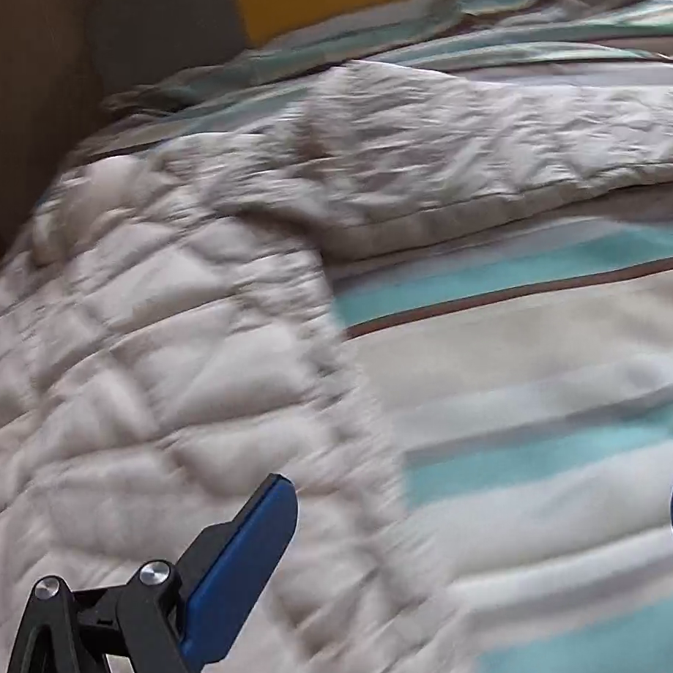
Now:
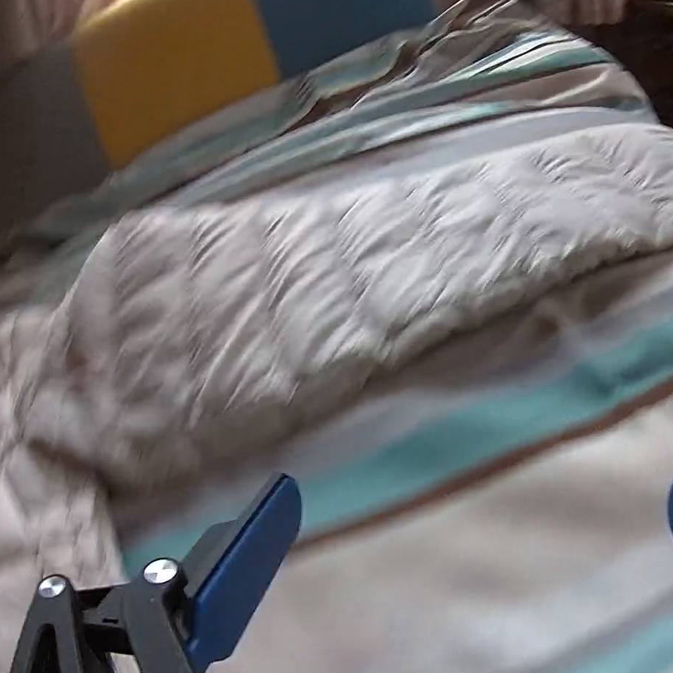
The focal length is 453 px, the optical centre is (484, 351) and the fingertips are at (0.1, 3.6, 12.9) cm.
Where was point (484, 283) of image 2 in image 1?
[654, 160]
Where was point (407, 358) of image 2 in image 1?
[598, 194]
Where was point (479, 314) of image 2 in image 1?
[651, 177]
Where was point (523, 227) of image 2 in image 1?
out of view
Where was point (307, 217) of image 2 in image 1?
[514, 93]
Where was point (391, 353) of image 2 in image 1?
[594, 185]
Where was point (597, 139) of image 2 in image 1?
out of view
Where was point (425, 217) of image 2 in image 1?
[604, 113]
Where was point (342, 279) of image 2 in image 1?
[548, 137]
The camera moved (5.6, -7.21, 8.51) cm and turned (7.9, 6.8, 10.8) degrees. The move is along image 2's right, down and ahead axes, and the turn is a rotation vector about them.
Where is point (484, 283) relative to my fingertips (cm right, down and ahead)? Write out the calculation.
Match in image 1: (654, 160)
Lens distortion: too large to triangulate
Depth: about 20.9 cm
Right of the camera = (x - centre x) * depth / focal length = (484 - 484) * 20.9 / 453 = 0.0 cm
Down from the camera = (y - centre y) * depth / focal length = (283 - 351) * 20.9 / 453 = -3.1 cm
From the fingertips = (right, down, depth) - fingertips = (0.0, -3.1, 20.9) - (0.1, 3.6, 12.9) = (-0.1, -6.7, 8.0) cm
Between the fingers? no
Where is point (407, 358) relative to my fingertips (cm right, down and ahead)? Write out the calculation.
Match in image 1: (598, 194)
Lens distortion: small
With the camera's turn undone = (598, 194) rotated by (-7.9, -6.8, -10.8) degrees = (515, 251)
Parallax in x = 515 - 407 = 108 px
Pixels from centre = 515 - 484 = 31 px
Depth = (focal length * move right - pixels from centre * move ahead) / parallax = (453 * 5.6 - 31 * 8.51) / 108 = (2536.8 - 263.81) / 108 = 2272.99 / 108 = 21.0 cm
Right of the camera = (x - centre x) * depth / focal length = (407 - 484) * 21.0 / 453 = -3.6 cm
Down from the camera = (y - centre y) * depth / focal length = (358 - 351) * 21.0 / 453 = 0.3 cm
From the fingertips = (right, down, depth) - fingertips = (-3.6, 0.3, 21.0) - (0.1, 3.6, 12.9) = (-3.7, -3.3, 8.1) cm
Between the fingers? no
